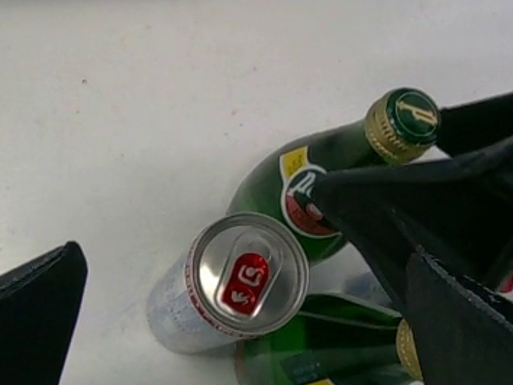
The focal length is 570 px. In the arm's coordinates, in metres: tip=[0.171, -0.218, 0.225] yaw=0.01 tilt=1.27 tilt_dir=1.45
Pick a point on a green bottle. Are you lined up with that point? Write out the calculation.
Green bottle: at (399, 128)
Where the gripper would land if it went straight down: (127, 343)
Offset right in the image ≈ 0.072 m
Offset up in the image ≈ 0.067 m
Image right, in the arm's axes = (cos(yaw), sin(yaw)) = (cos(0.01), sin(0.01)) = (1.000, 0.010)
Image up, in the arm's axes = (-sin(yaw), cos(yaw)) = (-0.010, 1.000)
Move = offset right · image right + offset up · image up = 0.072 · (1.000, 0.010) + 0.067 · (-0.010, 1.000) = (0.071, 0.068) m
Target = tip + move = (0.171, -0.218) + (0.071, 0.068) = (0.242, -0.150) m
Distance to move = √(0.071² + 0.068²) = 0.098 m
Lined up (within 0.02 m)? 0.098 ≥ 0.02, so no
